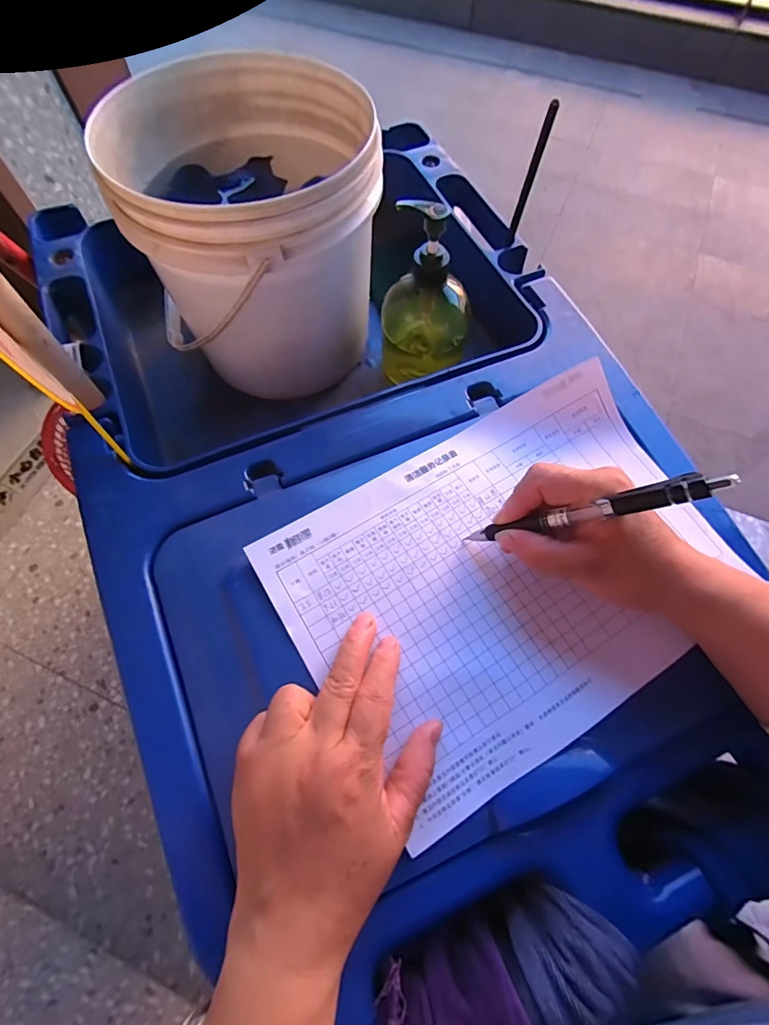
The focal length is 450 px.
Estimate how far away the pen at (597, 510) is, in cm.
25.4
